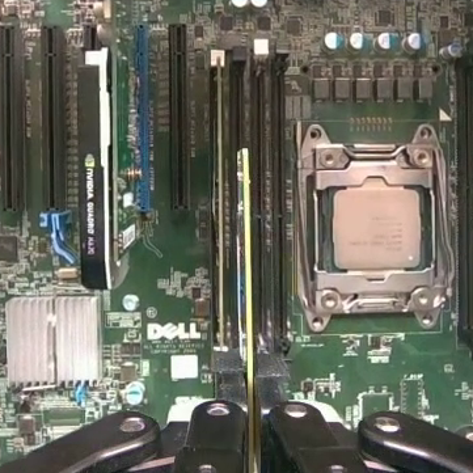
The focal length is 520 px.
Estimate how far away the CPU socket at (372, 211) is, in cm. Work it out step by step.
Real size ≈ 8.3 cm
Edge pixels: (370, 145), (376, 312)
Size in the image = √((376 - 370)² + (312 - 145)²) = 167 px
Distance = focal length · real size / size in the image = 520 · 8.3 / 167 = 25.8 cm
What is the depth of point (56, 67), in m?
0.248
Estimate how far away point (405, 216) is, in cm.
25.5
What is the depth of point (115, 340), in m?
0.259
